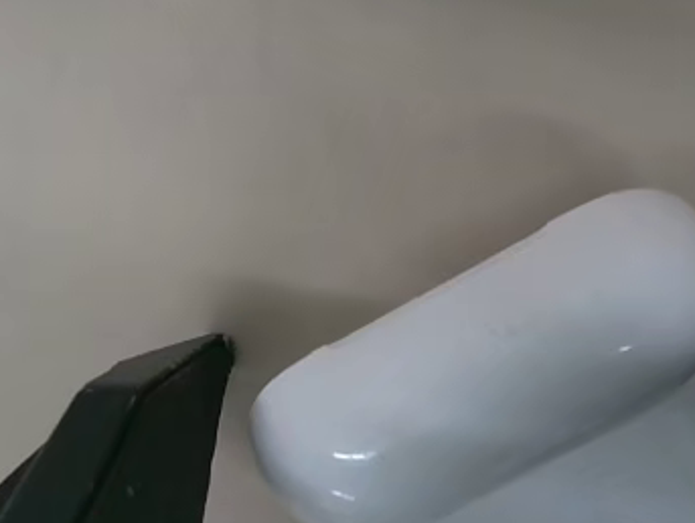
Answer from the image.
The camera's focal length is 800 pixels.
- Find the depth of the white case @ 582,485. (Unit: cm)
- 8.6 cm, roughly.
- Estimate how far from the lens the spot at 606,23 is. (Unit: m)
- I'd say 0.094 m.
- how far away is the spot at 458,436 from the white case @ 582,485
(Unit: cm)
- They're about 1.7 cm apart.
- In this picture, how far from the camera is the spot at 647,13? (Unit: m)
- 0.093 m from the camera.
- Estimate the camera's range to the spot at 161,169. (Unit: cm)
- 10.2 cm from the camera.
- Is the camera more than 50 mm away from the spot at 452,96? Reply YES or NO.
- YES
